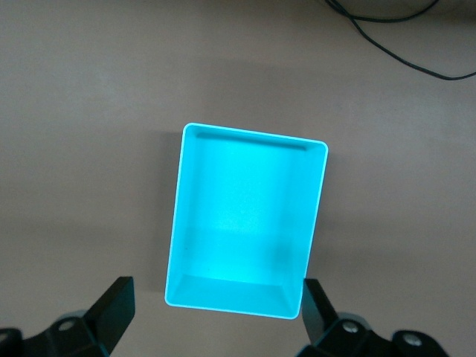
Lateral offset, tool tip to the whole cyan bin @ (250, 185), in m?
0.04 metres to the right

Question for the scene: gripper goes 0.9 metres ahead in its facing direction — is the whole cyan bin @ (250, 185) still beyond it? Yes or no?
no

